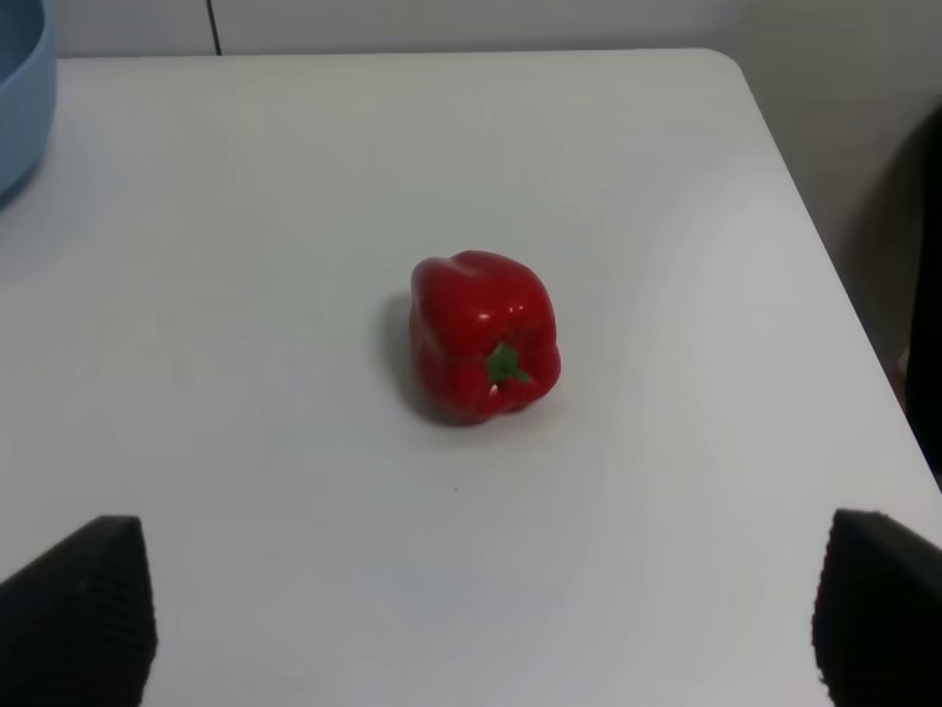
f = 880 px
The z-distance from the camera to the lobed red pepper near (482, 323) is 41.4 cm.
